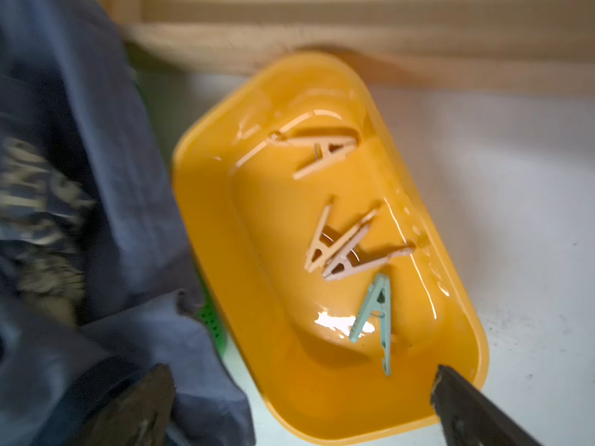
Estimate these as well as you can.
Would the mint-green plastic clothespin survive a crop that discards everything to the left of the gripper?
yes
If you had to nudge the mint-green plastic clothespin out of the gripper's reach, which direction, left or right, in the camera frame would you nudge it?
right
